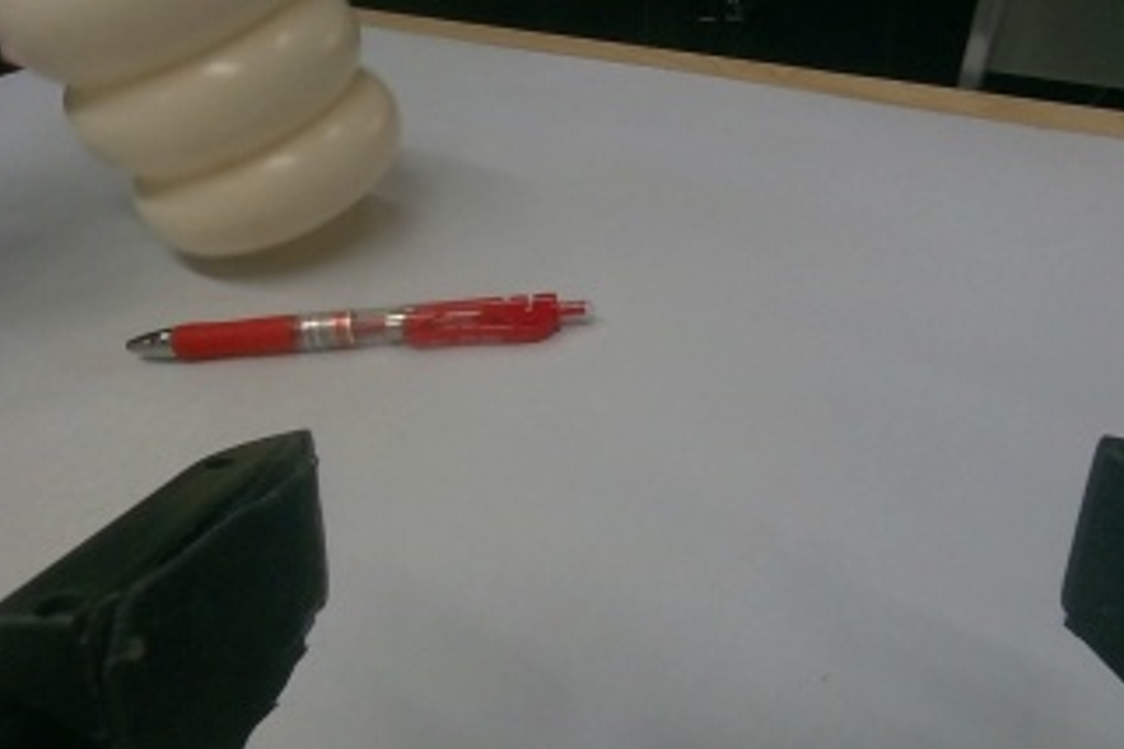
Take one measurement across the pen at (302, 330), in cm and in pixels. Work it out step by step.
Actual size ~ 14.9 cm
Edges: (130, 340), (585, 315)
Size in pixels = sqrt((585 - 130)**2 + (340 - 315)**2) = 456 px
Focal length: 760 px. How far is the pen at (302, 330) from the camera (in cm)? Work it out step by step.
Distance = focal length * actual size / size in pixels = 760 * 14.9 / 456 = 24.8 cm
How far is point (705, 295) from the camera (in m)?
0.263
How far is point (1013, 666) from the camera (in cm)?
15.5
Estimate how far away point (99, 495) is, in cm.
20.6
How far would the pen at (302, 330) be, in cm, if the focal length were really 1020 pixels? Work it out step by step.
Distance = focal length * actual size / size in pixels = 1020 * 14.9 / 456 = 33.3 cm
